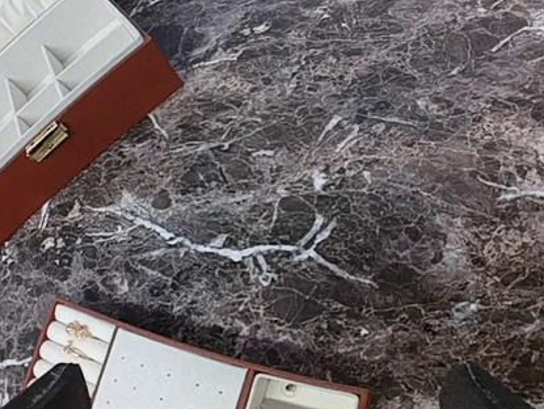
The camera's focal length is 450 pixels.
| lens-to-surface at 24,60 distance | 42 centimeters |
| the surface at 316,407 distance from lens | 21 centimeters |
| the surface at 458,11 camera range | 31 centimeters |
| the surface at 408,304 depth value | 23 centimeters |
